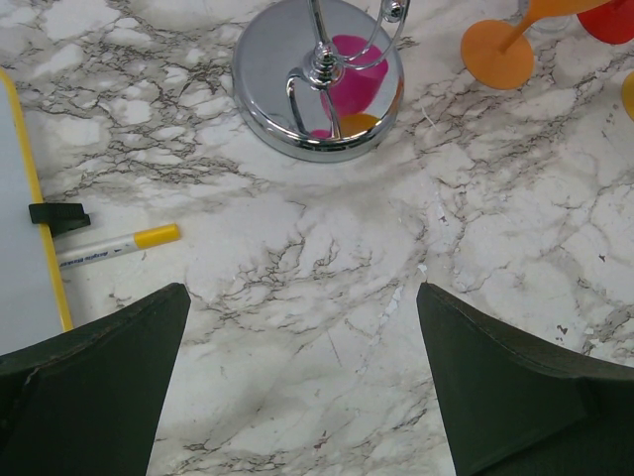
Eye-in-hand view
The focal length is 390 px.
| the surface at (581, 215) z-depth | 35.1cm |
| camera-to-surface at (390, 79) distance | 32.8cm |
| distance from camera to the surface at (338, 325) | 30.0cm |
| the surface at (601, 131) vs the surface at (38, 106) closest | the surface at (38, 106) |
